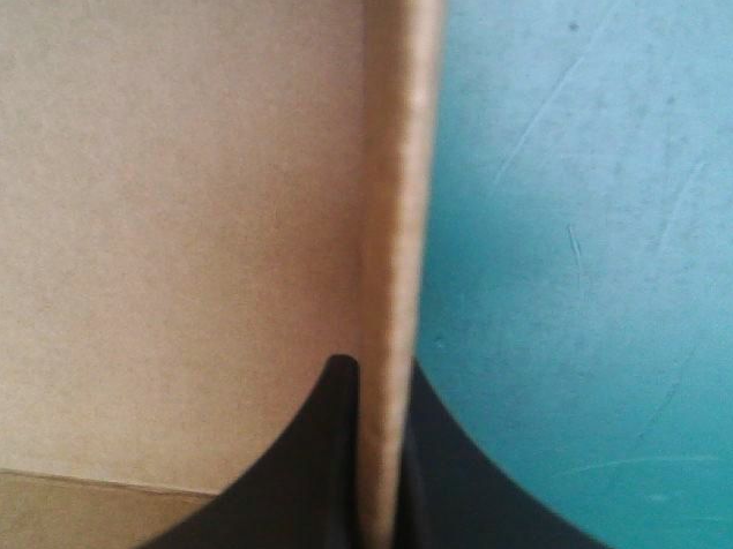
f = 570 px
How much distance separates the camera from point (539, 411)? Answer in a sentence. Point (539, 411) appears at a camera distance of 177 mm.
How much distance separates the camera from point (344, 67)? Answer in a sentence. Point (344, 67) appears at a camera distance of 147 mm.
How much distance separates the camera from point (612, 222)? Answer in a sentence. Point (612, 222) appears at a camera distance of 157 mm.
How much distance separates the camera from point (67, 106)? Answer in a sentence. Point (67, 106) appears at a camera distance of 156 mm.
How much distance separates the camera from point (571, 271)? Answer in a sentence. Point (571, 271) appears at a camera distance of 162 mm.
